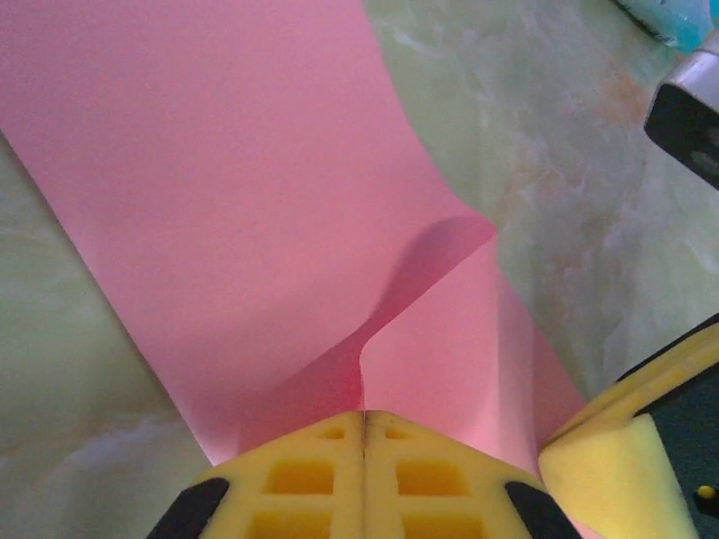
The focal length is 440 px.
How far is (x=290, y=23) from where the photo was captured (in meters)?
0.13

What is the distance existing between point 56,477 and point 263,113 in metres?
0.09

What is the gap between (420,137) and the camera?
14.1cm

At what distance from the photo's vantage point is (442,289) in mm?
125

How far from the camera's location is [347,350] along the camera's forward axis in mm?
106

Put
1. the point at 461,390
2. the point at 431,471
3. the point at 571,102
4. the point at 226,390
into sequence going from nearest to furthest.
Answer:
1. the point at 431,471
2. the point at 226,390
3. the point at 461,390
4. the point at 571,102

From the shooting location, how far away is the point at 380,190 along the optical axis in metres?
0.13

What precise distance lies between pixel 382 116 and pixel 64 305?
9.8 centimetres

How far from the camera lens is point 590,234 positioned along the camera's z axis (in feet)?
0.56

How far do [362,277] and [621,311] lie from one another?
111 mm

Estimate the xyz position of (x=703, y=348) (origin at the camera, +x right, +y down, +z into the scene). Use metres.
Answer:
(0.084, 0.019, 0.107)

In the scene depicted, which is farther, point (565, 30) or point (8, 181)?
point (565, 30)

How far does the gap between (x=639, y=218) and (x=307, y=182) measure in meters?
0.16

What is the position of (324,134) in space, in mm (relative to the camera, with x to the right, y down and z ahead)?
(-10, -37, 122)

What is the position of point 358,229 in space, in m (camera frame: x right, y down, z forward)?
(0.000, -0.011, 0.118)

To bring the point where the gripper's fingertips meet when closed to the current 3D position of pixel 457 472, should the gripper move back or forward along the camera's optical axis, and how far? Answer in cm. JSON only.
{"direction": "back", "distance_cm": 2.7}

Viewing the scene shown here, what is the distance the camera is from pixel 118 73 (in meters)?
0.10

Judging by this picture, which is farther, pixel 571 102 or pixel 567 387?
pixel 571 102

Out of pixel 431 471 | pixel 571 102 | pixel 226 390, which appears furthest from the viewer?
pixel 571 102

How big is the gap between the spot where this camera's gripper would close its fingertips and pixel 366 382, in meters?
0.01

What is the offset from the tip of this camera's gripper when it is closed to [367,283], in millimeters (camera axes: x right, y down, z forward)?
(1, -26, 20)

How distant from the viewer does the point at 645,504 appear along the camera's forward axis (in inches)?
3.65

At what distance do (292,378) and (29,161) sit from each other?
0.07m

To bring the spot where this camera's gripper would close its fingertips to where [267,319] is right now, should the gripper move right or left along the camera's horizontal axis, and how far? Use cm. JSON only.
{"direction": "left", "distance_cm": 2.2}

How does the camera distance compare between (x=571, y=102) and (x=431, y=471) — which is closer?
(x=431, y=471)

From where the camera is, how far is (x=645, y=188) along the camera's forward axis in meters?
0.20
